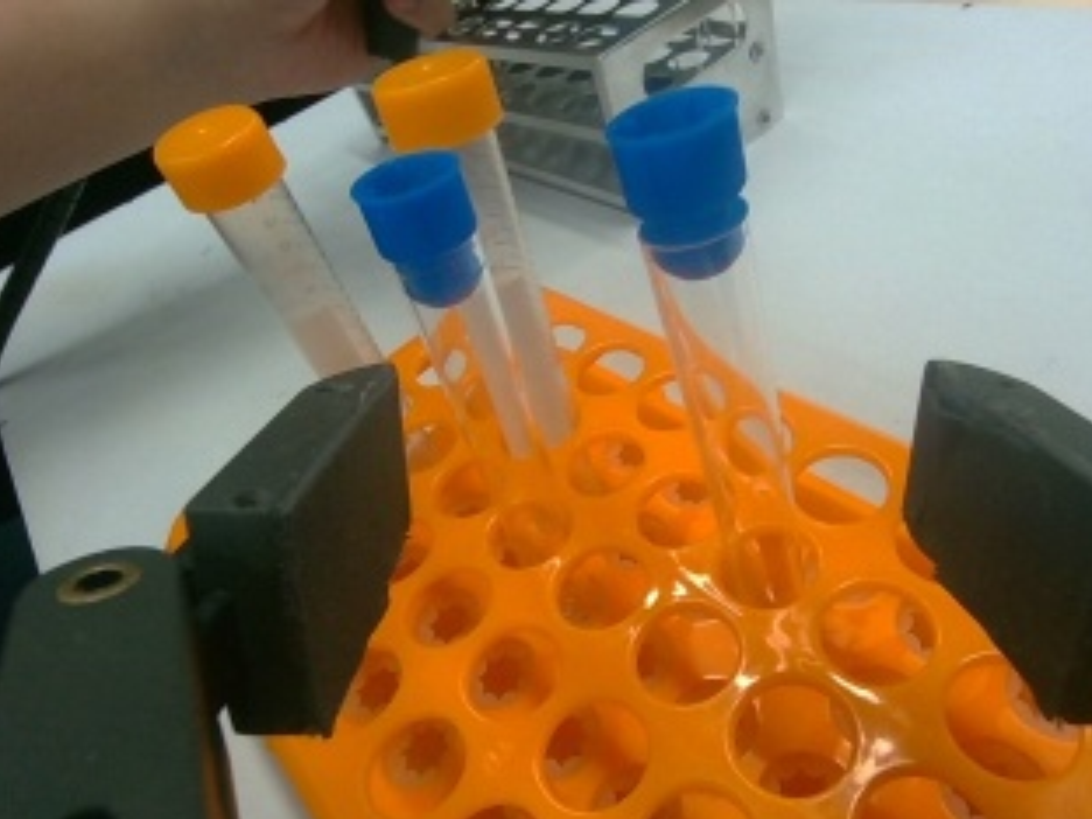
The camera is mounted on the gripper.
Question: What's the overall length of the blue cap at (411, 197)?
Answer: 2.3 centimeters

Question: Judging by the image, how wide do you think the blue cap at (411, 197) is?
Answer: 1.4 centimeters

